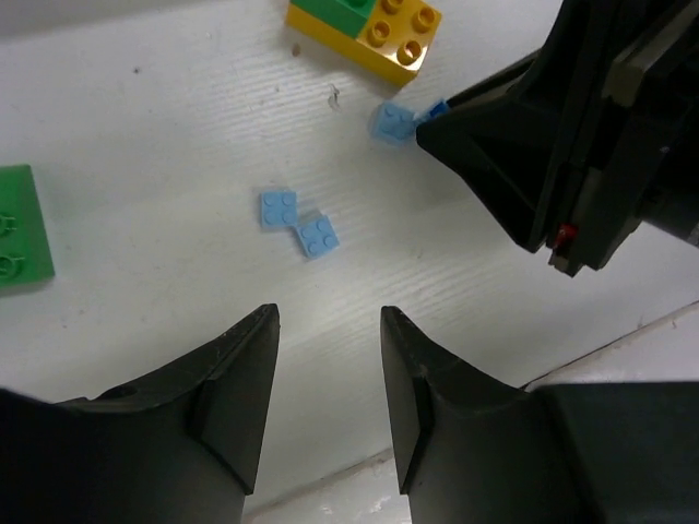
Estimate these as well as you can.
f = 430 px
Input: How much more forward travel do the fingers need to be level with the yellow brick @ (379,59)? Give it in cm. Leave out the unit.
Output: 11.2
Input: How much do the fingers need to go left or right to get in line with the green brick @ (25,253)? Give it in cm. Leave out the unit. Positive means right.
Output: -12.0
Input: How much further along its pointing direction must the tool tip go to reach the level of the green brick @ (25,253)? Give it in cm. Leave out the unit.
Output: 2.6
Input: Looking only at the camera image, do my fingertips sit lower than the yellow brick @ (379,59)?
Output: yep
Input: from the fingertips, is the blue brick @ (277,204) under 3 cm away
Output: nope
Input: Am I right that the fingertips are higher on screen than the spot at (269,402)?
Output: yep
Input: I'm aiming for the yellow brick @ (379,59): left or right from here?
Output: right
